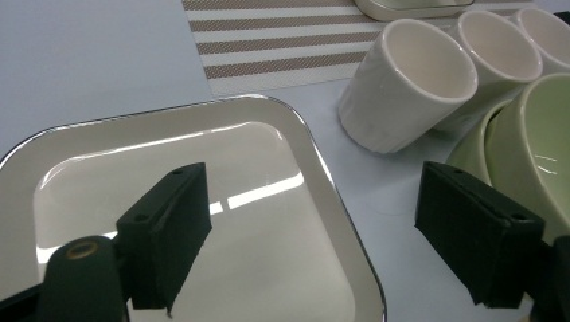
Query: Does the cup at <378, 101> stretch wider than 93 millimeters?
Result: no
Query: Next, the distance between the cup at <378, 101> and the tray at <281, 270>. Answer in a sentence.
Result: My estimate is 111 millimeters.
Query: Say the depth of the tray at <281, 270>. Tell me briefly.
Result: Roughly 157 millimeters.
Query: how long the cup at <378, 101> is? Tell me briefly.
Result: About 85 millimeters.
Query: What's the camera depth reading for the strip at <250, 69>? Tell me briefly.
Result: Around 215 millimeters.
